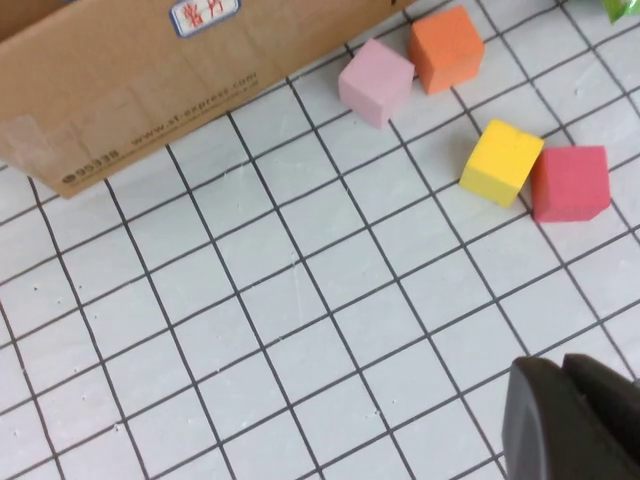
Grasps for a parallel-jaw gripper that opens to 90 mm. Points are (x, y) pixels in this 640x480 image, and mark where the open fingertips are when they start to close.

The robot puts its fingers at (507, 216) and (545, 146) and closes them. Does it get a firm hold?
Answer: Yes

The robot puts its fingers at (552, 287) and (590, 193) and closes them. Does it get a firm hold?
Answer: No

